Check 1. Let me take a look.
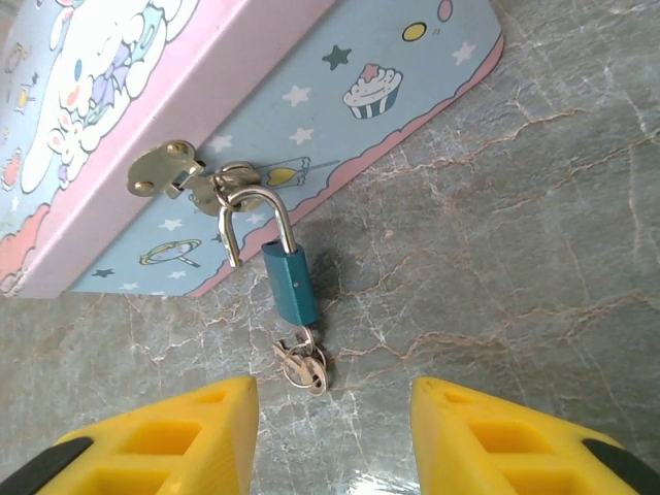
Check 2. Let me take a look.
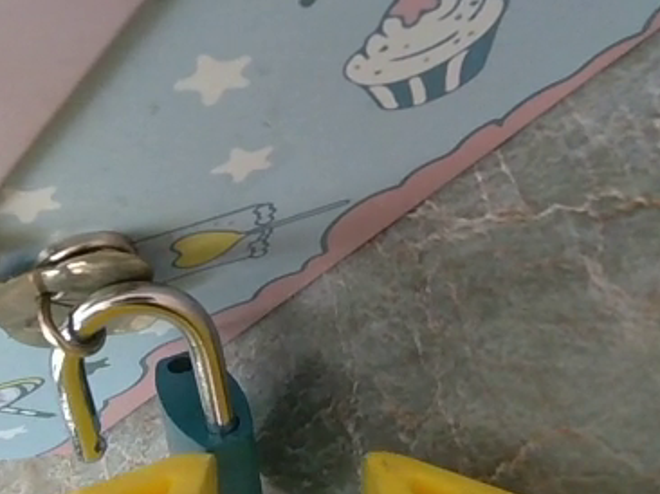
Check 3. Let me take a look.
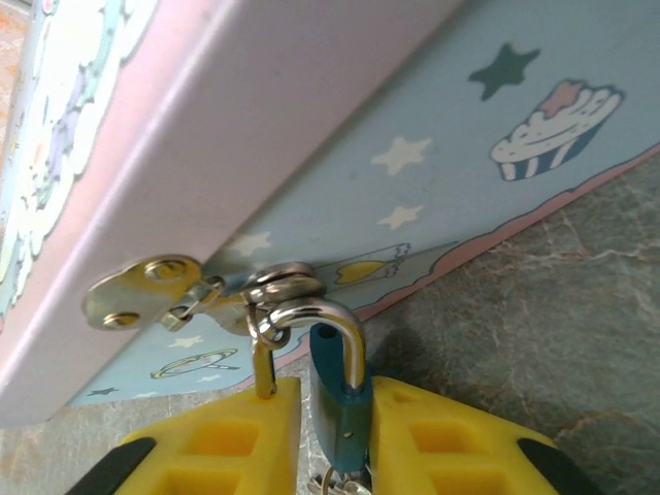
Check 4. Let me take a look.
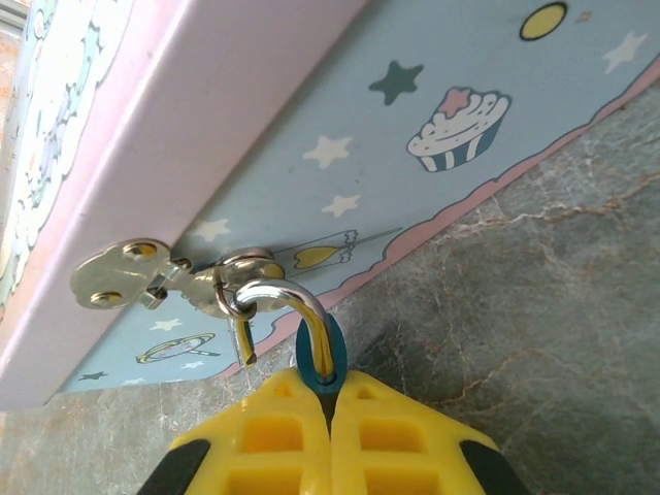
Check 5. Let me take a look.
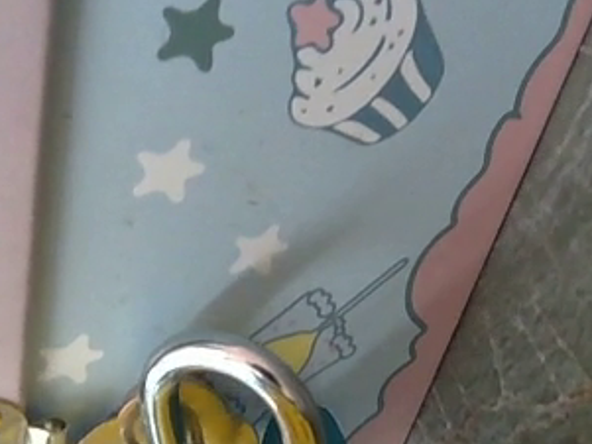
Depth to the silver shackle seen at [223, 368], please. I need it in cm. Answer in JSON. {"result_cm": 8.2}
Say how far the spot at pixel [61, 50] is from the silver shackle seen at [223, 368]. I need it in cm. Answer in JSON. {"result_cm": 3.6}
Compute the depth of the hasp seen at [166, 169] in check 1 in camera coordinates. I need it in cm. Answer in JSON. {"result_cm": 10.4}
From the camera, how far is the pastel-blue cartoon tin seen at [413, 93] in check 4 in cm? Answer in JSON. {"result_cm": 5.8}
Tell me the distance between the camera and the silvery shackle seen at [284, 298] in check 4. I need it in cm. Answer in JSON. {"result_cm": 8.1}
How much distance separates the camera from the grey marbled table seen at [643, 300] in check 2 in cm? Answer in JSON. {"result_cm": 8.3}
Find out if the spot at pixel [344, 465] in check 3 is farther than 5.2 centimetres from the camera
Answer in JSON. {"result": true}
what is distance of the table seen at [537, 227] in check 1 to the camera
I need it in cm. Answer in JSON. {"result_cm": 10.7}
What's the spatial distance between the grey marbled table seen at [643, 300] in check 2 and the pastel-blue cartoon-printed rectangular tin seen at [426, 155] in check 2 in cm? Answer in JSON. {"result_cm": 3.1}
